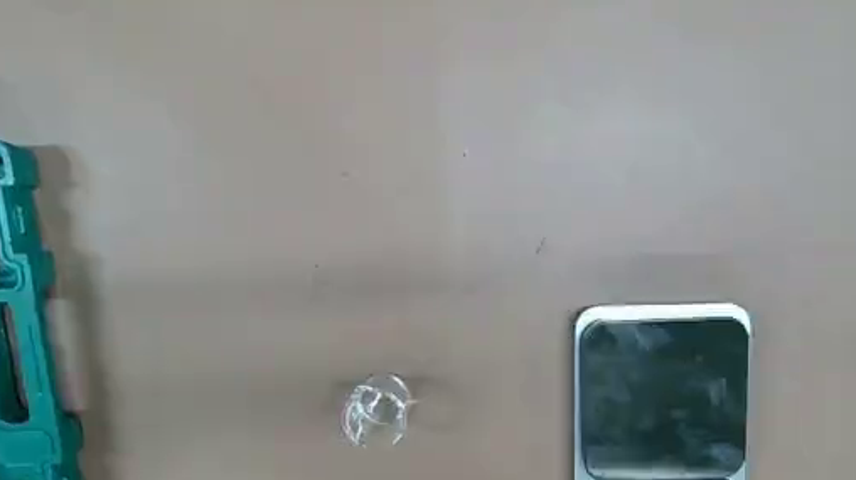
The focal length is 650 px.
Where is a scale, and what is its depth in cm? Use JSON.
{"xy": [661, 371], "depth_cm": 53.0}
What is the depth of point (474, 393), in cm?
56.1
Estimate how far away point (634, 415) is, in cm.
53.7
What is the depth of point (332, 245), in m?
0.541
